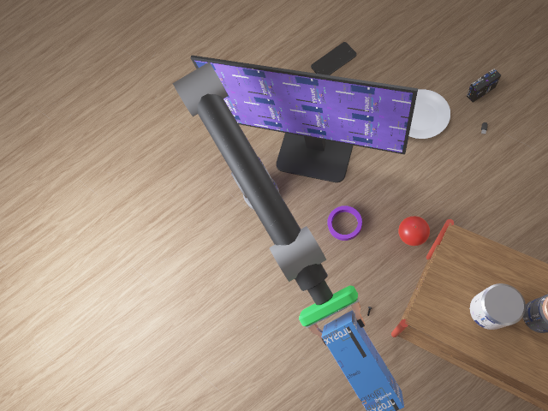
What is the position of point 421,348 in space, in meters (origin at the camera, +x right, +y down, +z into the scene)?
(0.391, 0.378, 1.304)

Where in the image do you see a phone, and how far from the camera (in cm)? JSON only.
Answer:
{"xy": [334, 59], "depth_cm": 162.0}

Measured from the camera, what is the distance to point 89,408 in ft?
4.62

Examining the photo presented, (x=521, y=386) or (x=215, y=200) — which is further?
(x=215, y=200)

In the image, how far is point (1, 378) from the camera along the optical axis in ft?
4.86

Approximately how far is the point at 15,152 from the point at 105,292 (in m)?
0.65

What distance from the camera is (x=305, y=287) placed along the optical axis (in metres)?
1.00

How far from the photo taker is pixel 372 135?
1307 mm

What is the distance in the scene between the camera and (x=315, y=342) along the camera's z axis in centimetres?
135.8

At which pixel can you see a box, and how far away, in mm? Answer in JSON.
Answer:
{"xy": [362, 364], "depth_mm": 990}

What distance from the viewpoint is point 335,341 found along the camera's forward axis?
995 mm

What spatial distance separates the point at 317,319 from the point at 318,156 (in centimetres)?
64.5

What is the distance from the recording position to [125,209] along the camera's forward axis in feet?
5.21

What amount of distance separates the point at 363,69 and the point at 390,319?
2.612ft

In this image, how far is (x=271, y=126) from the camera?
142.8 cm

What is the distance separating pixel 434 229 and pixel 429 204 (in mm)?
78

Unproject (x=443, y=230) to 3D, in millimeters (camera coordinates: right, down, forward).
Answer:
(376, 56, 1096)

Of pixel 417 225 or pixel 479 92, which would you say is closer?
pixel 417 225

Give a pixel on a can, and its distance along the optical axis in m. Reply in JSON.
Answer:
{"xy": [497, 306], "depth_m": 0.880}

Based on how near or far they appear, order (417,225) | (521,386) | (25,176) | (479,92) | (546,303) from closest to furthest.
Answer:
(546,303), (521,386), (417,225), (479,92), (25,176)
